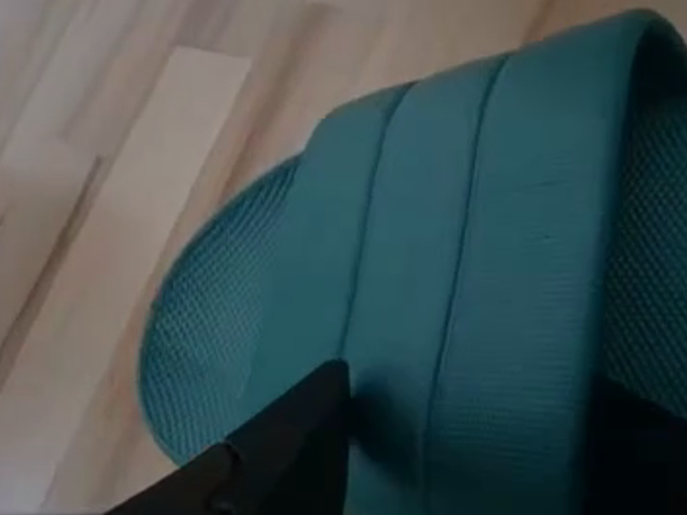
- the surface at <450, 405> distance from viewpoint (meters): 0.095
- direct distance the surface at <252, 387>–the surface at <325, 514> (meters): 0.050
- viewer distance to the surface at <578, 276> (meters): 0.088
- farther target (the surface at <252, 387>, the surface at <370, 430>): surface at <252, 387>
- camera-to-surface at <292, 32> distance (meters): 0.224
